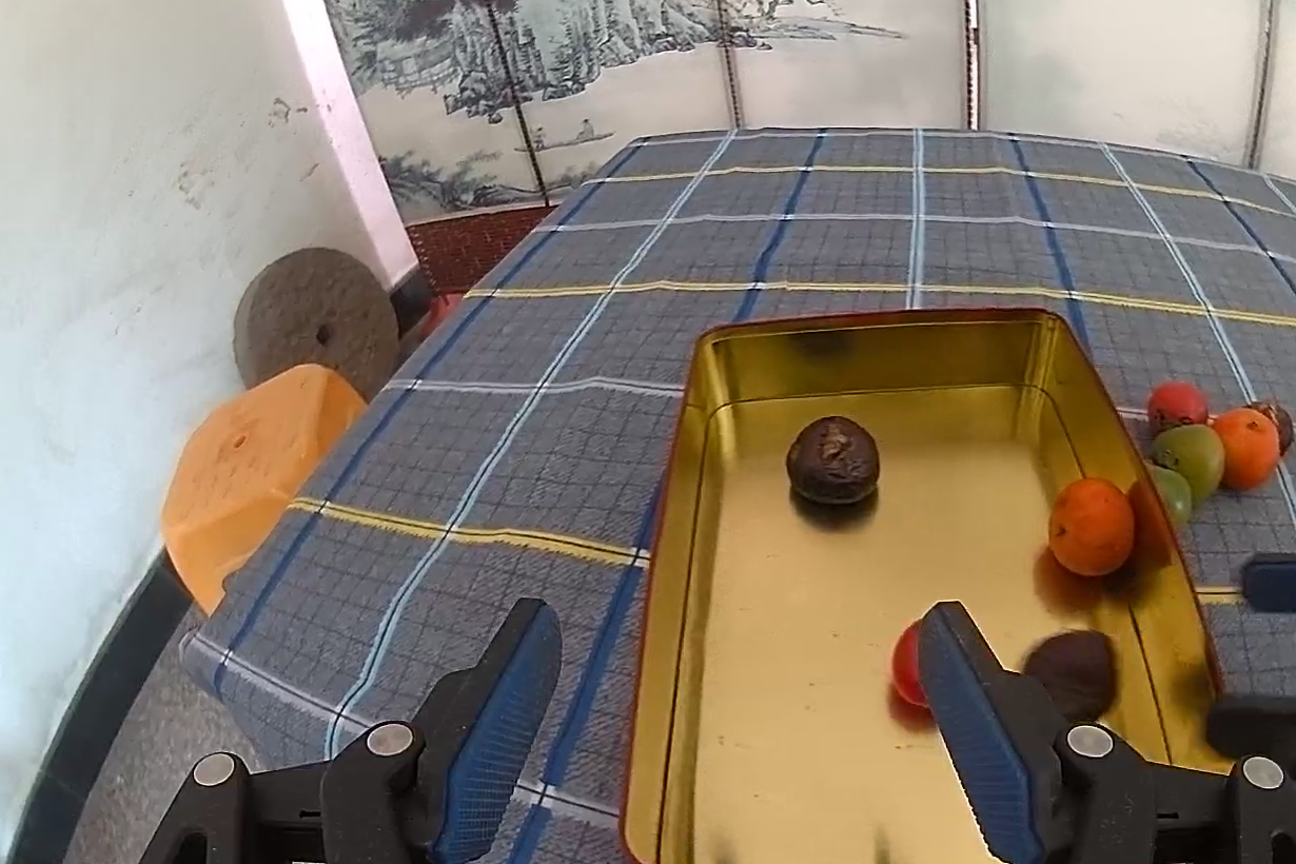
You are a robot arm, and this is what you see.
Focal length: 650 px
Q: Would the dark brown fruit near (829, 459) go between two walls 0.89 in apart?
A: No
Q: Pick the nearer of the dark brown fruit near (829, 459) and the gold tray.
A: The gold tray
